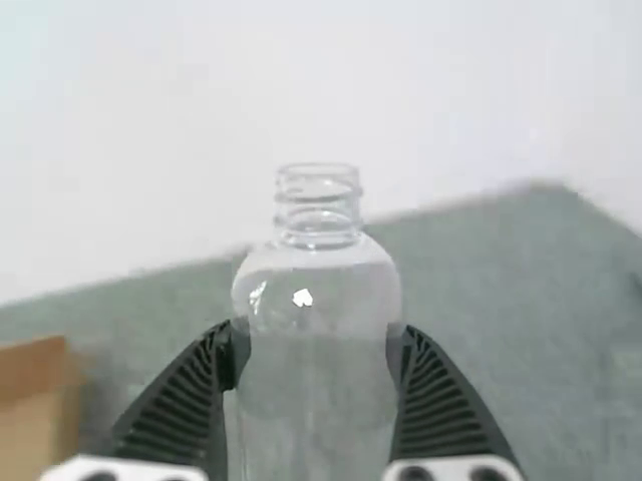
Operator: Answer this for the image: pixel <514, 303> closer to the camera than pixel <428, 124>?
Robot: yes
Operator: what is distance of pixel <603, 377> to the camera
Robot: 34.2 cm
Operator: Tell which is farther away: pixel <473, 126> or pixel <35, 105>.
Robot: pixel <473, 126>
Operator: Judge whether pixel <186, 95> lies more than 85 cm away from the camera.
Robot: no
